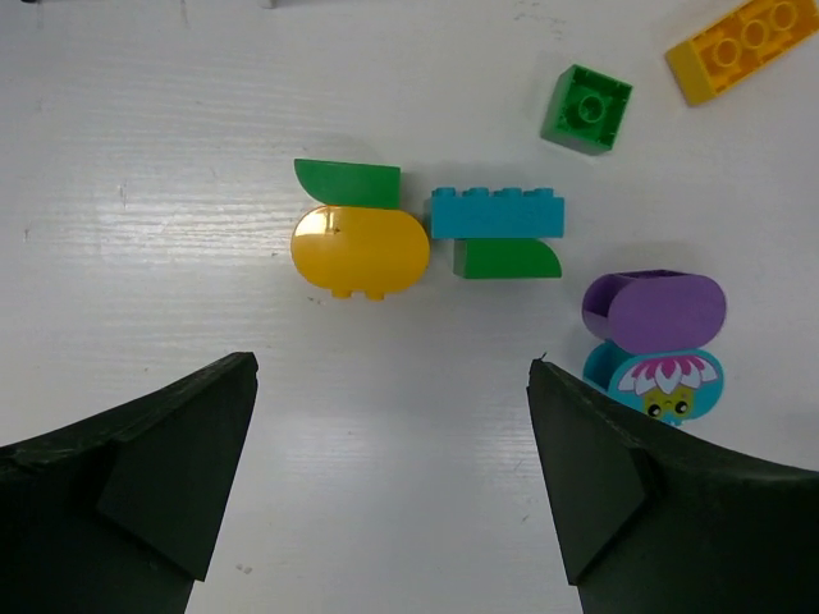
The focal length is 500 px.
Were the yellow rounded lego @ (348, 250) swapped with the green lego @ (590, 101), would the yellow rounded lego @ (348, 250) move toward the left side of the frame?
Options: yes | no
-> no
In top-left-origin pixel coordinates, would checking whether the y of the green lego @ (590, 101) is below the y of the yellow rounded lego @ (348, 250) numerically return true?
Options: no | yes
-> yes
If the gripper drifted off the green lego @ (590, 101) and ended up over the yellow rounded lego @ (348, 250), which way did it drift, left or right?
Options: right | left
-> left
